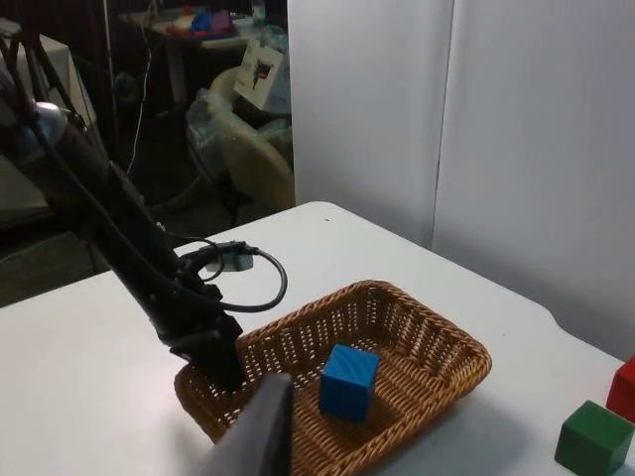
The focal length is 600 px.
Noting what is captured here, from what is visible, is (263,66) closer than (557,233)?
No

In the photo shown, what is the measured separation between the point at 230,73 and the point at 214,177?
389 millimetres

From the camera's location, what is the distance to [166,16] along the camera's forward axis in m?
2.88

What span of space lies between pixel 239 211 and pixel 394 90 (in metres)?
1.52

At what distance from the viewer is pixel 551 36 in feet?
2.47

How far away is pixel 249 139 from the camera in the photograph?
211.1 cm

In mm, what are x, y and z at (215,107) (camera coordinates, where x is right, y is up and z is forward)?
(-356, 525, 2151)

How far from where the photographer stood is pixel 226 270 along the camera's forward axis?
65.8 centimetres

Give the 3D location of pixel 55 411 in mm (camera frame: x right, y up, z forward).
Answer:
(-285, -170, 666)

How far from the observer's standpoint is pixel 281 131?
213.0 centimetres

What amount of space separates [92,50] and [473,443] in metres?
2.58

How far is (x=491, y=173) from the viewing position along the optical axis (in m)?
0.89

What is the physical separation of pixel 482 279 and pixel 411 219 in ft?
0.69

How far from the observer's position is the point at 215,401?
2.068 ft

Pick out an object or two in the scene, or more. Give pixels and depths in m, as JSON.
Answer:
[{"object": "blue cube", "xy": [347, 379], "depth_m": 0.609}, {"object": "basket", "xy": [437, 342], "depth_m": 0.687}]

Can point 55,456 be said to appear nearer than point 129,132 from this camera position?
Yes

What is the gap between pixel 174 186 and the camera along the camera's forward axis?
288.8cm

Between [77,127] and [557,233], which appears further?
[557,233]
